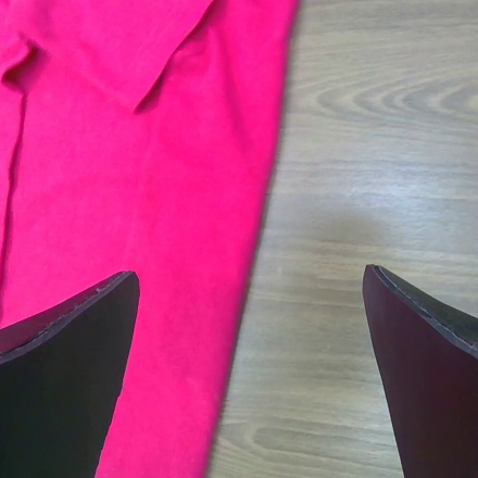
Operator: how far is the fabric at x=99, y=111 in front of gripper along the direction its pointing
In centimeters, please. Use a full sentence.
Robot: Counting only the direction the gripper points, the fabric at x=99, y=111 is ahead of the jaw tips by 16.1cm.
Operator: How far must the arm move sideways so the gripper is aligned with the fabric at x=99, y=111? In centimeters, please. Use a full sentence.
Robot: The side-to-side move that centers the gripper on the fabric at x=99, y=111 is 10.5cm left.
